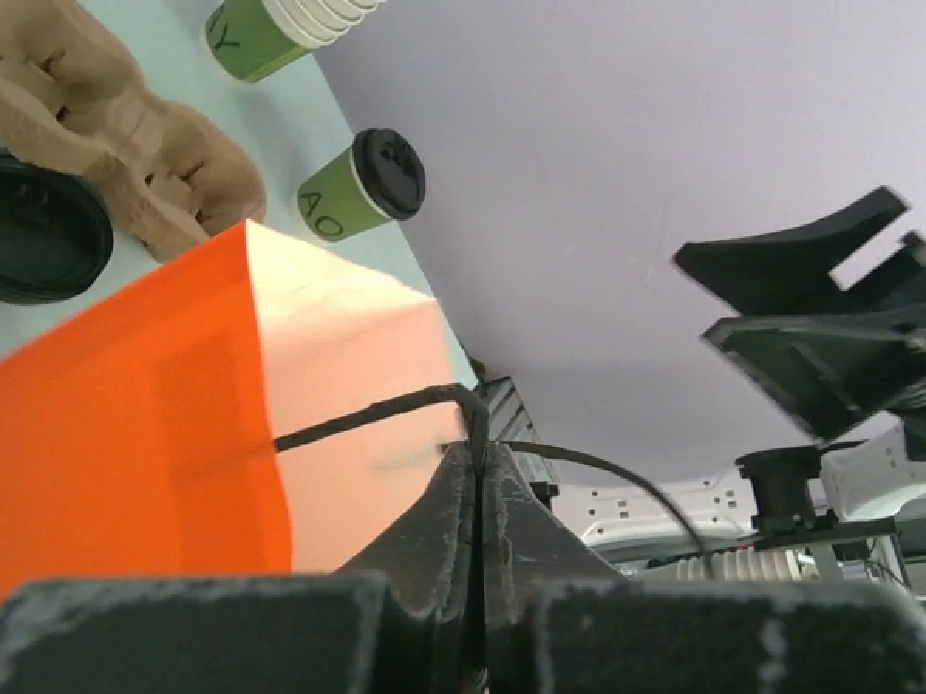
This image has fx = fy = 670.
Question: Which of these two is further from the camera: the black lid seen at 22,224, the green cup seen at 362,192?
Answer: green cup

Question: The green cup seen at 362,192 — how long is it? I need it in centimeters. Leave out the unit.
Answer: 12.8

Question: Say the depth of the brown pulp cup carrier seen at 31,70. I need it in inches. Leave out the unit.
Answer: 17.1

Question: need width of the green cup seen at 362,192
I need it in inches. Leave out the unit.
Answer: 2.9

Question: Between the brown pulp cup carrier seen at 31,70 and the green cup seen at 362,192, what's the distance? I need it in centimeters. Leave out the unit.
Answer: 25.5

